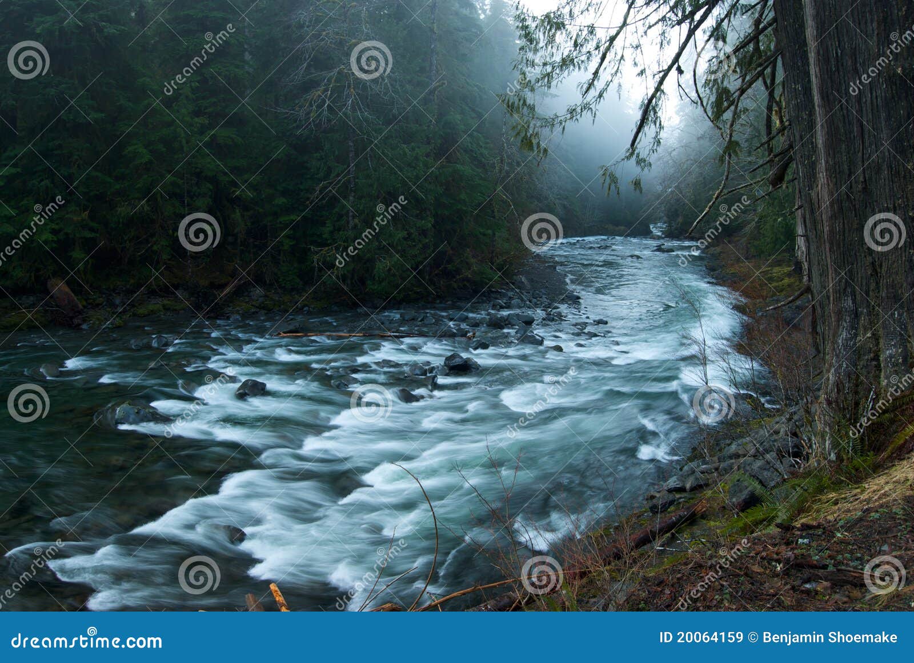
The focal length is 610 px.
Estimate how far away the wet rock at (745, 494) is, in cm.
443.0
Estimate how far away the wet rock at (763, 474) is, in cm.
473.0
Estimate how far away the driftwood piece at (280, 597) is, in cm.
418.8
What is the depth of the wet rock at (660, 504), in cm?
531.2
